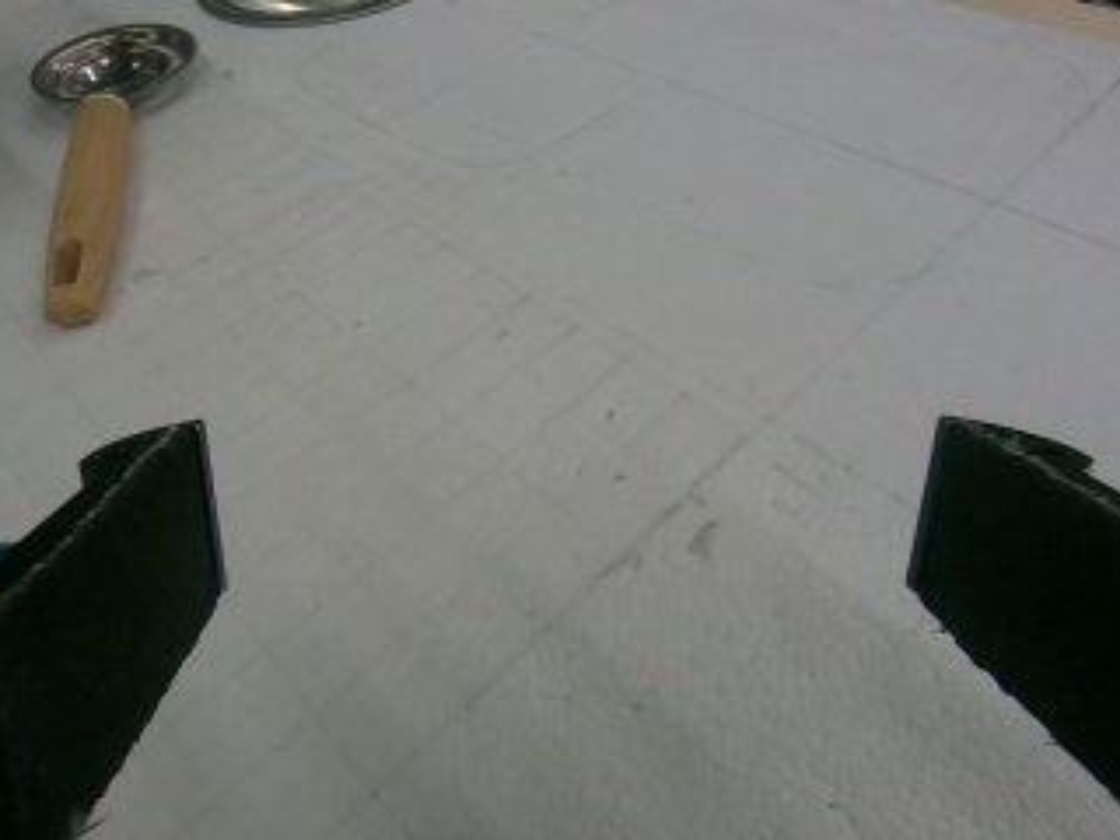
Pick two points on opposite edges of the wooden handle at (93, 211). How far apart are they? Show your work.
Real size ≈ 2.1 cm
Edges: (58, 205), (120, 216)
Size in pixels = sqrt((120 - 58)^2 + (216 - 205)^2) = 63 px
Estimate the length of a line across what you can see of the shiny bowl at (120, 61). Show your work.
Real size ≈ 7.0 cm
Edges: (35, 66), (189, 58)
Size in pixels = sqrt((189 - 35)^2 + (66 - 58)^2) = 154 px
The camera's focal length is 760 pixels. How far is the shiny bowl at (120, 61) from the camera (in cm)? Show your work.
Distance from the camera = focal length * real size / size in pixels = 760 * 7.0 / 154 = 34.5 cm
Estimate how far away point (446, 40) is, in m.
0.354
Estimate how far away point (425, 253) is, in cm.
25.1
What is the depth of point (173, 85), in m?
0.348
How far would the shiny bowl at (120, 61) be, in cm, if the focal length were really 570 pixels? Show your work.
Distance from the camera = focal length * real size / size in pixels = 570 * 7.0 / 154 = 25.9 cm
